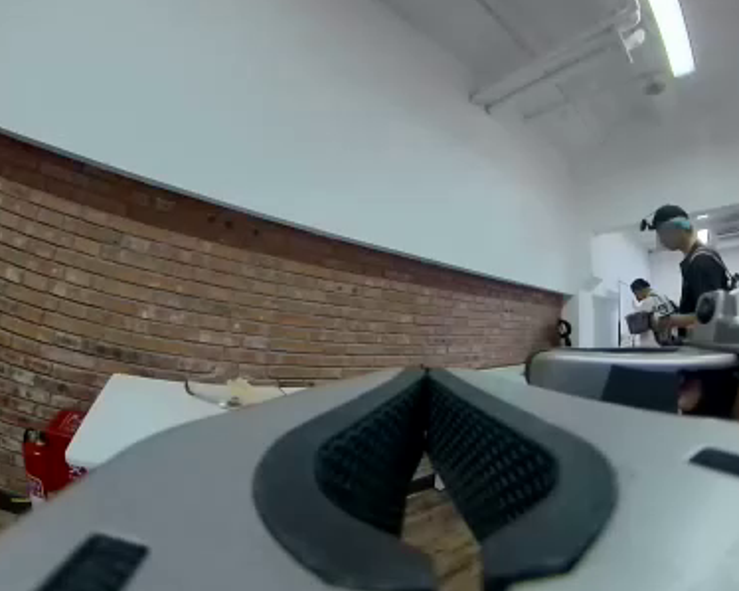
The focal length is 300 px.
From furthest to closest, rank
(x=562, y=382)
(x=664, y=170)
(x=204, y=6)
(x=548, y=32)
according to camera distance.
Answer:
(x=664, y=170)
(x=548, y=32)
(x=204, y=6)
(x=562, y=382)

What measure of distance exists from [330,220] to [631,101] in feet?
10.323

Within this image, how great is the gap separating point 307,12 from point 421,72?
85.1cm

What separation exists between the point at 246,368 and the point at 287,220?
653 millimetres

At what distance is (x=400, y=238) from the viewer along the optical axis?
1542 millimetres

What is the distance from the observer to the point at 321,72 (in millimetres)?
1241

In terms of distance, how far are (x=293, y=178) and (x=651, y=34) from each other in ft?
8.891

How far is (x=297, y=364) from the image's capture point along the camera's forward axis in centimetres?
140.9

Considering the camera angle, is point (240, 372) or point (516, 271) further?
point (516, 271)

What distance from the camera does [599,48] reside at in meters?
1.136

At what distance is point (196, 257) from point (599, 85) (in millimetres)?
3289

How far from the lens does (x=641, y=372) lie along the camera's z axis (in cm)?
10.4

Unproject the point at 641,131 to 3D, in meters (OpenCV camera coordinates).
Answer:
(2.911, -1.626, 2.067)

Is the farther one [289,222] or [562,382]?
[289,222]

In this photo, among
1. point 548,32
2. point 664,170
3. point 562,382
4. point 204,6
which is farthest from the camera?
point 664,170

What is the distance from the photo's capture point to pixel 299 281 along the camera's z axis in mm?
1408

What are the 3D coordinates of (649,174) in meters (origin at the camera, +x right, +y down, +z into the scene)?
(2.857, -1.093, 2.081)

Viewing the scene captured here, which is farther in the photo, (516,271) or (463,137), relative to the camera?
(516,271)

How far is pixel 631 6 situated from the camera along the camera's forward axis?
0.751 m

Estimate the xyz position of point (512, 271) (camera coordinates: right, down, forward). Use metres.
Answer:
(1.085, -0.149, 2.117)

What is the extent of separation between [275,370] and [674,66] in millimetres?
3183

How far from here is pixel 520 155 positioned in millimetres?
2255

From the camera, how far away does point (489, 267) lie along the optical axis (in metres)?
1.965
